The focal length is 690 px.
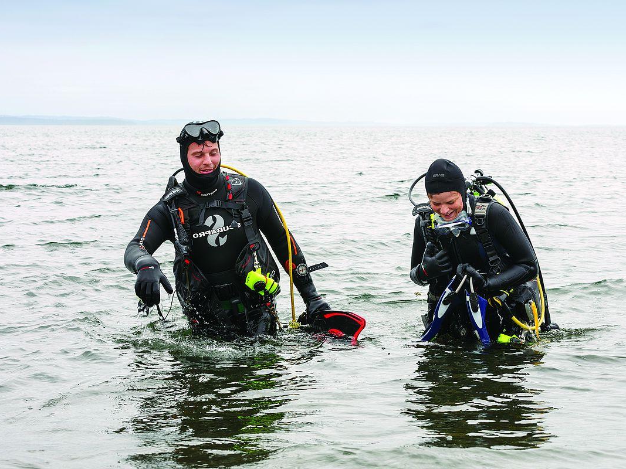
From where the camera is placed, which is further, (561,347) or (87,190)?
(87,190)

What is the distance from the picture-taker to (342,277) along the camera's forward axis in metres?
11.0

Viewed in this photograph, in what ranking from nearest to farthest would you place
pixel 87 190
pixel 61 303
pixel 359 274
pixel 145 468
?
pixel 145 468, pixel 61 303, pixel 359 274, pixel 87 190

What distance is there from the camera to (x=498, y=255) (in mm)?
6022

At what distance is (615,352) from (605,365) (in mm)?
493

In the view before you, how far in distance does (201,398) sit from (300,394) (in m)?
0.75

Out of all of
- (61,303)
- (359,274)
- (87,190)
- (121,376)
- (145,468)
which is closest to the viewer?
(145,468)

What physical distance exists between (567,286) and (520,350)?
151 inches

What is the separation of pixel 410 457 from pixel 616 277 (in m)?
7.38

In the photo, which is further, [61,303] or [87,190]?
[87,190]

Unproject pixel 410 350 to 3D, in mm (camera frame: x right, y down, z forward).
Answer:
(941, 1119, 6639)

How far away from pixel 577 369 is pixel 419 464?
256cm

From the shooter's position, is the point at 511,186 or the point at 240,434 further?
the point at 511,186

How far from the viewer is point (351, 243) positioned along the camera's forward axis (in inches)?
546

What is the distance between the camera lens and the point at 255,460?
13.1ft

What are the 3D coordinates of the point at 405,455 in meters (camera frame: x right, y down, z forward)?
(0.54, 1.31, 4.06)

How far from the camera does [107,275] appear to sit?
10.9 meters

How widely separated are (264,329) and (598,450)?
133 inches

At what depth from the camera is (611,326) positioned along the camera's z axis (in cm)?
768

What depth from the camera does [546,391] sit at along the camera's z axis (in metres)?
5.24

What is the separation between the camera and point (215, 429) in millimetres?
4527

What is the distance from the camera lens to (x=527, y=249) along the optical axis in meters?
5.81

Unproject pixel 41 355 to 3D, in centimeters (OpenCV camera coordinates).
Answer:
(-262, 117, 669)
